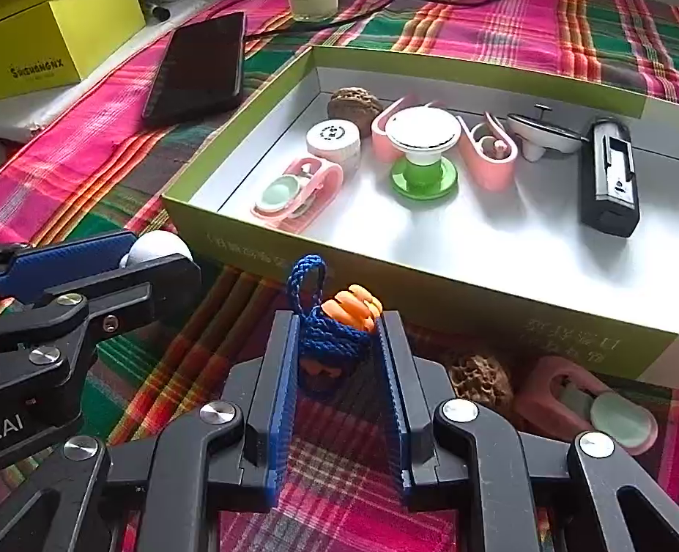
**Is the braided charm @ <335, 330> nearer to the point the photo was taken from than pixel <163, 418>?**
yes

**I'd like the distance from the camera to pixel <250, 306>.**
18.7 cm

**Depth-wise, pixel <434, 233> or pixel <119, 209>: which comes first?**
pixel <434, 233>

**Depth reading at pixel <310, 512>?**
13.5 cm

